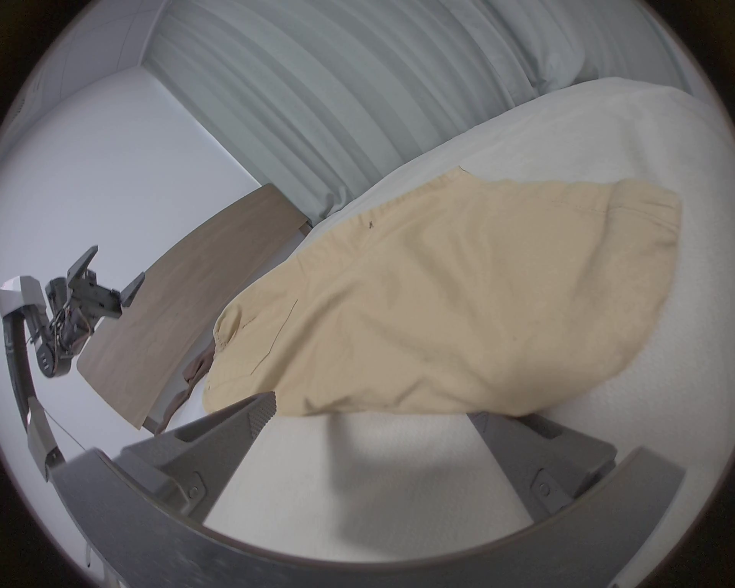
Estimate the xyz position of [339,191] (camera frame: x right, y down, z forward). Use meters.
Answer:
(-0.165, -0.641, 1.145)

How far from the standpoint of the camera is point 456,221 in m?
0.133

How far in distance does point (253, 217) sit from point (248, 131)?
577 millimetres

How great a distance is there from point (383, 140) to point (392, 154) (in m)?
0.089

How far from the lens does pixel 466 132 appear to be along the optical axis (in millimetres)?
637

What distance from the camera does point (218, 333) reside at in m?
0.305

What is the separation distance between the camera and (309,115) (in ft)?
2.740

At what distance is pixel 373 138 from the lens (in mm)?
862

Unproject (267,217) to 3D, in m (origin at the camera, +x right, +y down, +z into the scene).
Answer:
(-0.619, -0.482, 1.122)

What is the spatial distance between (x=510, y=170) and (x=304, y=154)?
1.216m

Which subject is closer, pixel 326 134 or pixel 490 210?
pixel 490 210

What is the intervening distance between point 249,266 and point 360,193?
764 mm

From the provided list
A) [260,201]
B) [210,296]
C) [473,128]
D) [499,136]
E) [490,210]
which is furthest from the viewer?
[260,201]

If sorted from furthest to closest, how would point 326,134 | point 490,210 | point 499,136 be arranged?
1. point 326,134
2. point 499,136
3. point 490,210

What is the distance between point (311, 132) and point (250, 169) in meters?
0.524

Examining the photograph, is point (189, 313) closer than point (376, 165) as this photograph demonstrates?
Yes

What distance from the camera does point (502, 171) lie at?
0.182 metres

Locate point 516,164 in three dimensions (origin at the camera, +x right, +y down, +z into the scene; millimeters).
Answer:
(177, -154, 172)

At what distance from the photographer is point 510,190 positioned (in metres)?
0.126

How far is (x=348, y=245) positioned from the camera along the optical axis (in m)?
0.238

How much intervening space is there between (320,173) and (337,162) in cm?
13.2

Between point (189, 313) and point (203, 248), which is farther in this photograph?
point (203, 248)

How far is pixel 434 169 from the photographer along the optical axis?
40.3cm
